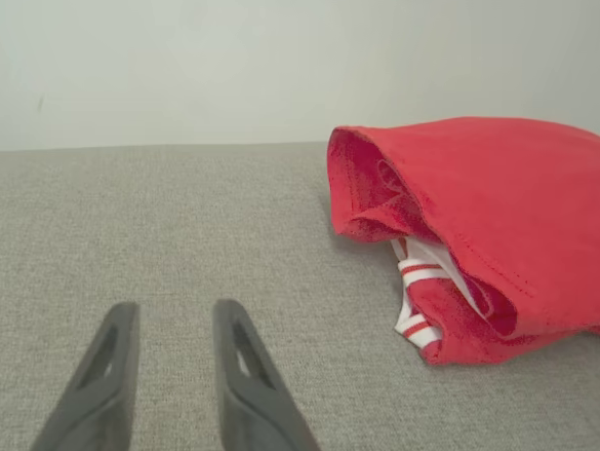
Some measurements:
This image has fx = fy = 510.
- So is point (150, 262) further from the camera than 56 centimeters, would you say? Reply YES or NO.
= NO.
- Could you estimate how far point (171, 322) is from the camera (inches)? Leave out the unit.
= 8.9
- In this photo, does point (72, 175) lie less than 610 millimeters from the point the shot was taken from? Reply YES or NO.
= YES.
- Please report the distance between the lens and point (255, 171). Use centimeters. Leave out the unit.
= 39.7
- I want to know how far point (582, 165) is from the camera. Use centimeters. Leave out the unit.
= 28.9
